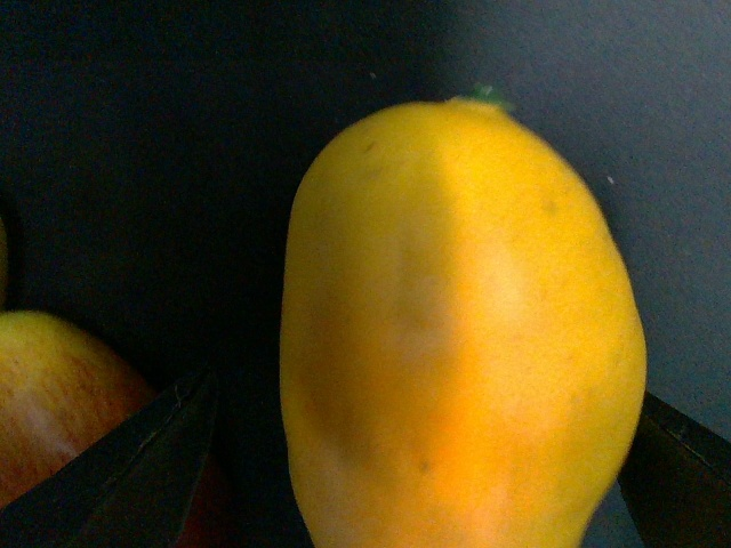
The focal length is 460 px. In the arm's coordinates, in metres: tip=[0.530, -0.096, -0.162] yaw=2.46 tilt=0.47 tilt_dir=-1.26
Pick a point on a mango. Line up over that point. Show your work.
Mango: pixel (457, 331)
Spot straight below the gripper: (401, 381)
Offset right in the picture ≈ 0.017 m
Offset up in the picture ≈ 0.025 m
Picture right, in the arm's axes = (cos(yaw), sin(yaw)) = (cos(2.46), sin(2.46)) = (-0.777, 0.630)
Picture up, in the arm's axes = (-sin(yaw), cos(yaw)) = (-0.630, -0.777)
Move = offset right × picture right + offset up × picture up = 0.017 × (-0.777, 0.630) + 0.025 × (-0.630, -0.777) = (-0.029, -0.009) m
New position = tip + move = (0.530, -0.096) + (-0.029, -0.009) = (0.501, -0.105) m
Distance to move = √((-0.029)² + (-0.009)²) = 0.030 m
Already lined up (within 0.02 m)? 0.030 ≥ 0.02, so no
